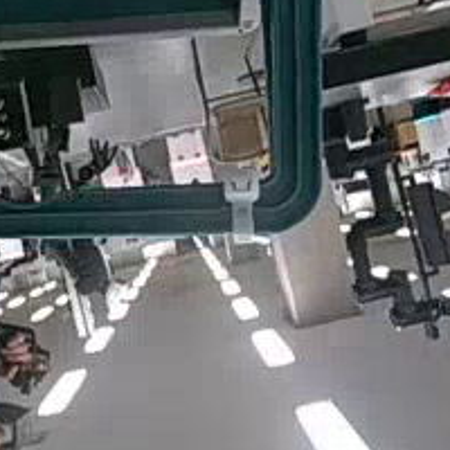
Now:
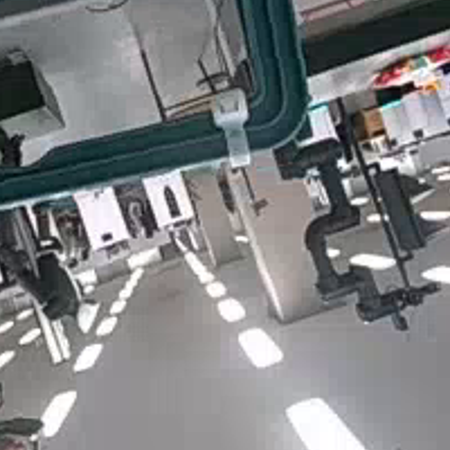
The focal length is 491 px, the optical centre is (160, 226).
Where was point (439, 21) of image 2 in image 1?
out of view
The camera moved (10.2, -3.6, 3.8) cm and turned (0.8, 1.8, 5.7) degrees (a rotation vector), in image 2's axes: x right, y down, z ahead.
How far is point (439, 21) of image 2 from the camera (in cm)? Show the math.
Match in image 1: out of view, so can't triangulate
Estimated depth ~ 130.6 cm
